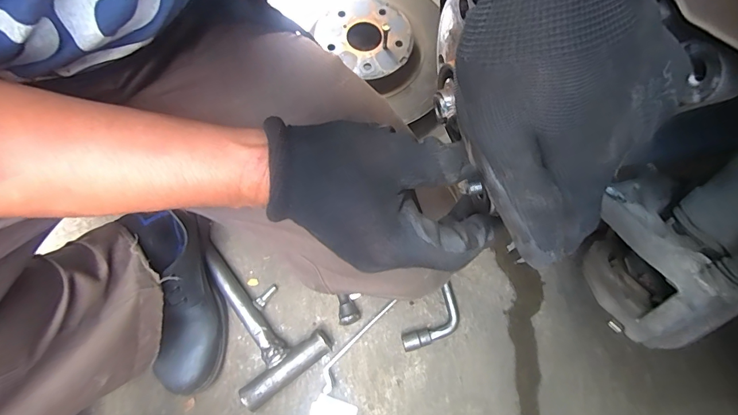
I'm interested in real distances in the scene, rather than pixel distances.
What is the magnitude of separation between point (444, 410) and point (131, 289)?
16.85 inches

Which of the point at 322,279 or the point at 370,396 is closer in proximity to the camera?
the point at 322,279

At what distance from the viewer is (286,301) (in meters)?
0.612

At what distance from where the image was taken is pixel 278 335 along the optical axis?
1.944ft

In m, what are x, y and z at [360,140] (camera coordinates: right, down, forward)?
(-0.005, -0.037, 0.224)

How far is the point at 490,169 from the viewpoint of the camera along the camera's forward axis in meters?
0.175

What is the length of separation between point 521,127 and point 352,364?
1.646ft

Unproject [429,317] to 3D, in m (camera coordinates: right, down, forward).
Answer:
(0.089, 0.162, 0.601)

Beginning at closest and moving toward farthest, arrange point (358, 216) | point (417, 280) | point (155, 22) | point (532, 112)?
point (532, 112) → point (358, 216) → point (155, 22) → point (417, 280)

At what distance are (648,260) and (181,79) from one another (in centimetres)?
37.9

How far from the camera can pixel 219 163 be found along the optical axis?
22.2cm

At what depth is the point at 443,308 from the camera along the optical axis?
603 mm

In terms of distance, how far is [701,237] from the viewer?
0.925 ft

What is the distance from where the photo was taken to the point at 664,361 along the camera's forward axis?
1.852 feet

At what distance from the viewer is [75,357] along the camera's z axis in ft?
1.324

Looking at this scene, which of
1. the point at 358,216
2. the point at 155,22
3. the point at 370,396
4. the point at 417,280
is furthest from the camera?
the point at 370,396

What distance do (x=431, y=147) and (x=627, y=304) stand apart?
0.620ft

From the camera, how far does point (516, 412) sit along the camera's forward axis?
0.562 metres

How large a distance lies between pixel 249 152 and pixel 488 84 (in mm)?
129

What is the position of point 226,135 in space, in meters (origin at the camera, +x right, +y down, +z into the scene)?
(-0.079, -0.040, 0.227)

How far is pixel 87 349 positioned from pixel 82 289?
0.199 ft

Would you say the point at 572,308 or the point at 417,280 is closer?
the point at 417,280

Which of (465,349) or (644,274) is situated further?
(465,349)
